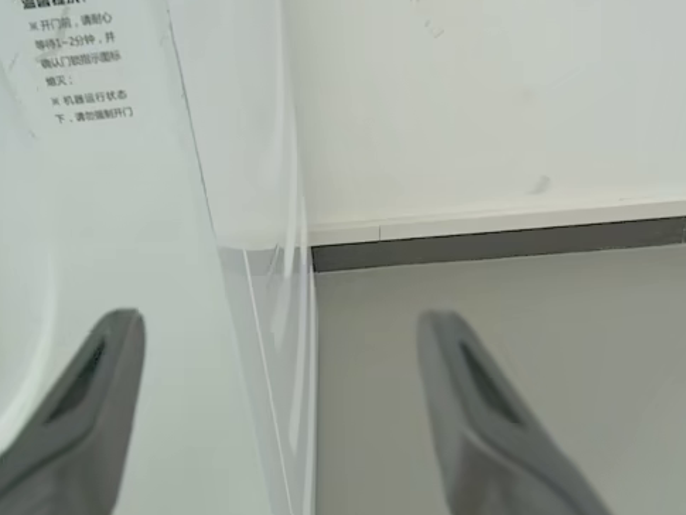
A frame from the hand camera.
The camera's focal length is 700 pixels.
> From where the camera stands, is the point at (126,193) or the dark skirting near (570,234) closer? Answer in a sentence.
In the depth comparison of the point at (126,193) and the dark skirting near (570,234), the closer one is the point at (126,193).
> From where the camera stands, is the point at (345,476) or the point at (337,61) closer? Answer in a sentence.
In the depth comparison of the point at (345,476) and the point at (337,61), the closer one is the point at (345,476).
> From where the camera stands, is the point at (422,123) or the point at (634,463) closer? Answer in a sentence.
In the depth comparison of the point at (422,123) and the point at (634,463), the closer one is the point at (634,463).
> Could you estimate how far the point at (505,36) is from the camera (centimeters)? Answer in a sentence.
Looking through the camera, the point at (505,36) is about 84.1 centimetres away.
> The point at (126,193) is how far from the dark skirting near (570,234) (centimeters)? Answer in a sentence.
The dark skirting near (570,234) and the point at (126,193) sit about 80.1 centimetres from each other.
